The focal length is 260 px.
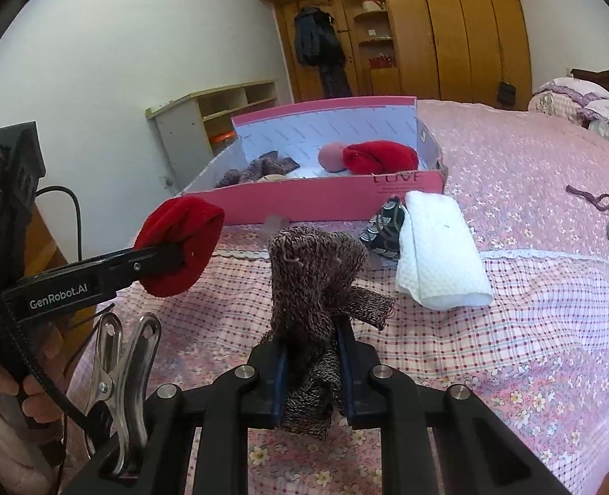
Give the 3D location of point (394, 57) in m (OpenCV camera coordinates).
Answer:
(0.981, -2.146, 2.176)

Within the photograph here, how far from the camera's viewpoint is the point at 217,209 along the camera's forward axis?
17.7 centimetres

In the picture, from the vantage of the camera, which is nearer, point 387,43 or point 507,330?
point 507,330

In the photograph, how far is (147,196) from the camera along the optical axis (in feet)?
4.246

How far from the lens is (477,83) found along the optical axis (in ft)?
5.883

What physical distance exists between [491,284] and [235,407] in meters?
0.176

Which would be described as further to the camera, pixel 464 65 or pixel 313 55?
pixel 313 55

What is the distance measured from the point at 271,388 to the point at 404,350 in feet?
0.330

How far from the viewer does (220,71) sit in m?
1.703

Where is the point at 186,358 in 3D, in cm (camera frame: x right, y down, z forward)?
(-9.2, 8.3, 17.0)

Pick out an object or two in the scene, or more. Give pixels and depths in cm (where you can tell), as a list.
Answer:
- white cloth (438, 248): 15.5 cm
- dark hair tie (590, 196)
- metal clip (123, 377): 5.8 cm
- brown knitted sock (315, 277)
- patterned dark pouch (384, 227): 17.8 cm

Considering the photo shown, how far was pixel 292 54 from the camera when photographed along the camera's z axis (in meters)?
2.658

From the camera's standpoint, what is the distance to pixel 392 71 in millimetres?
2170

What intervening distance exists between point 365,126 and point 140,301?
35.1 centimetres

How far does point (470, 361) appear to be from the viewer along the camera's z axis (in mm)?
117

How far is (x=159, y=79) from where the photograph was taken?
1.184m

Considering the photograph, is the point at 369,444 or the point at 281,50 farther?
the point at 281,50

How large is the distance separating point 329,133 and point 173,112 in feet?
4.190
